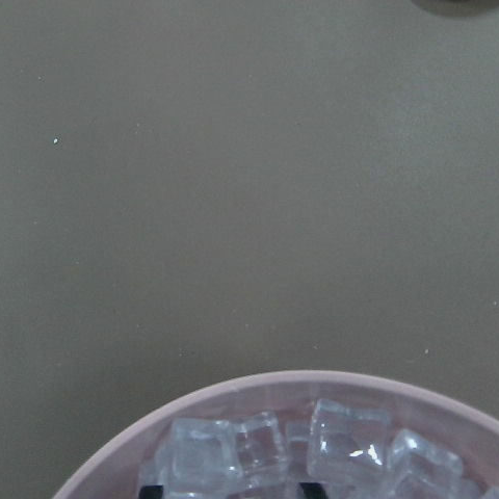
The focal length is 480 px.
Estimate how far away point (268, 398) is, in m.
0.16
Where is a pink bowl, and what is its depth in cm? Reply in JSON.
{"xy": [494, 449], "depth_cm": 14.9}
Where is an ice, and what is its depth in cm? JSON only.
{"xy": [346, 452], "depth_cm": 15.7}
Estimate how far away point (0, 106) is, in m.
0.35
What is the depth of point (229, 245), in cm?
27.4
